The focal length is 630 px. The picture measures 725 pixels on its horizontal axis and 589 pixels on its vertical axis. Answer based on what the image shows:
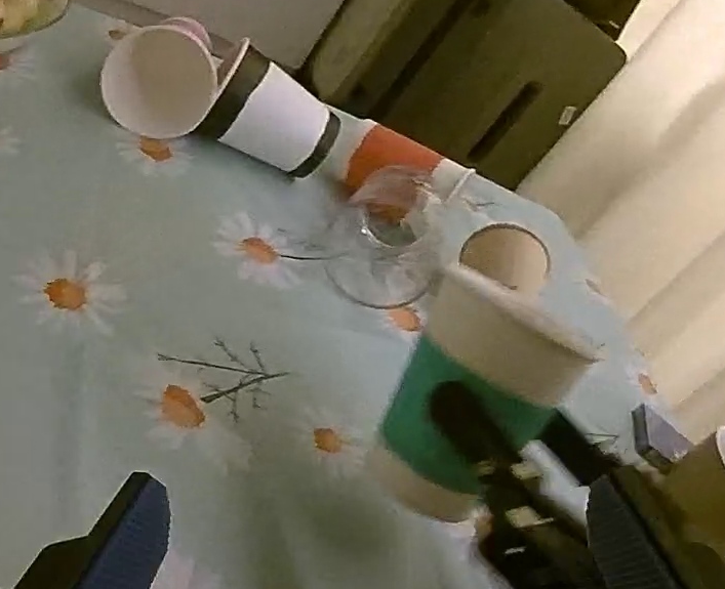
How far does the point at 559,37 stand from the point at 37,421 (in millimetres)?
1217

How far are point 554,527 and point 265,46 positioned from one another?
1.620 meters

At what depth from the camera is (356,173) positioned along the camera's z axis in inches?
18.46

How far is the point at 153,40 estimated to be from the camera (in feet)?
1.177

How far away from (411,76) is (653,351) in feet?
2.465

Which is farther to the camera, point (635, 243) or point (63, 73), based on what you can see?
point (635, 243)

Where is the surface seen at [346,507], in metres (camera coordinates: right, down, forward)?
(-0.008, 0.098, 0.282)

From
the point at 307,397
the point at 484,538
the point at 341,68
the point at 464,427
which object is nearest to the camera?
the point at 484,538

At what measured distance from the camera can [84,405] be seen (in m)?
0.240

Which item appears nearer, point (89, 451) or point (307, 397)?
point (89, 451)

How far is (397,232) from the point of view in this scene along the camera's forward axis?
430mm

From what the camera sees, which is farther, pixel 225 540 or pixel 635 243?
pixel 635 243

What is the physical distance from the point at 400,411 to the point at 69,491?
0.133 metres

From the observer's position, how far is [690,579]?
2.98 inches

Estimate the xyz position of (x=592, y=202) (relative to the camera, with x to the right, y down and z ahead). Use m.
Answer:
(0.491, -0.201, 1.292)

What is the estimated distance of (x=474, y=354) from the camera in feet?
0.749

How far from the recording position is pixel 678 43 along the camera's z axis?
116.1 cm

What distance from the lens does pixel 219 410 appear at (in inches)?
11.04

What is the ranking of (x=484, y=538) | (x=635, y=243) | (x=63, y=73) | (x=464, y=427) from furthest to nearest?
1. (x=635, y=243)
2. (x=63, y=73)
3. (x=464, y=427)
4. (x=484, y=538)

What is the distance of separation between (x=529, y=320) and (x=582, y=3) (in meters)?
1.152

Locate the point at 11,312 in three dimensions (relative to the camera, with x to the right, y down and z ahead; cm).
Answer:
(-15.3, 0.7, 24.7)

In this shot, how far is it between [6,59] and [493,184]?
522mm

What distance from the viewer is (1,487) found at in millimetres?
195
